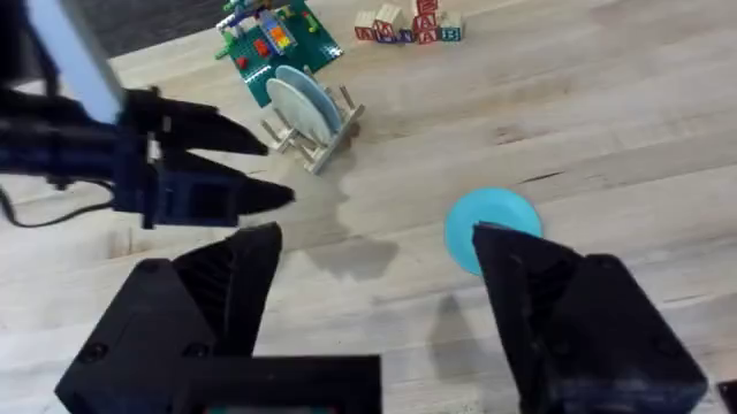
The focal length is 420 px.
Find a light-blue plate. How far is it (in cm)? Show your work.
Pixel: (290, 75)
Endpoints: (282, 66), (341, 124)
Apparent span = √((341 - 282)² + (124 - 66)²) = 83 px
True span ≈ 10.7 cm
Distance from the camera = focal length · true span / apparent span = 420 · 10.7 / 83 = 54.1 cm
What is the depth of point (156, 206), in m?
0.301
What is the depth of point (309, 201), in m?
0.602
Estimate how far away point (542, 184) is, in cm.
53.4
